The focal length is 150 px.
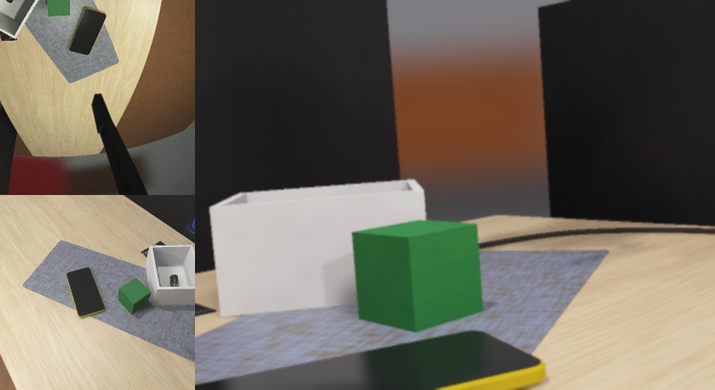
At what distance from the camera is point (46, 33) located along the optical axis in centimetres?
39.3

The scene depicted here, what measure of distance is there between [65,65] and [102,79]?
17.4 centimetres

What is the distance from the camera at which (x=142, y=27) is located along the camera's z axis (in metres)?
0.46

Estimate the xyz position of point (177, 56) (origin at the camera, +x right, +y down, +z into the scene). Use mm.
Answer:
(1186, -473, 1906)

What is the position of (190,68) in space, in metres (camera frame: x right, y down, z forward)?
(1.634, -0.345, 2.225)

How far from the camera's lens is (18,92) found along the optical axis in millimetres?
572

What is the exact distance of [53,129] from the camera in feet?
2.89

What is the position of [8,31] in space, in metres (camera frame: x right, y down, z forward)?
(-0.221, -0.160, 0.293)

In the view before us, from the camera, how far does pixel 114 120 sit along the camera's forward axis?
926 mm

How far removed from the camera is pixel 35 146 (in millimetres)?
1099

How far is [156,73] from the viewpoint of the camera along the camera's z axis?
80.76 inches

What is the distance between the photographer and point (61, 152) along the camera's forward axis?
1.28 meters

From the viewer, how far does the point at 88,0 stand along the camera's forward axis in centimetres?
34.4
